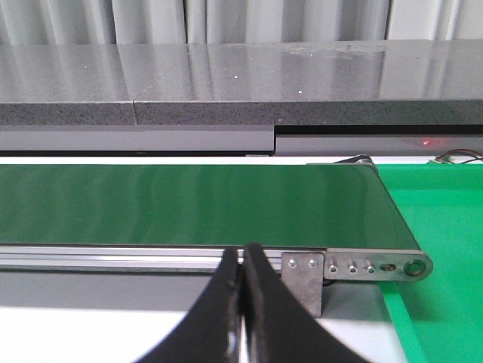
(1) Relative to my gripper, is the metal bracket located at (303,268) on the left or the right? Answer in JSON.
Solution: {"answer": "right"}
(2) Camera-to-metal bracket located at (303,268) range (centimeters)? Answer in JSON.
Solution: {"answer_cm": 29.9}
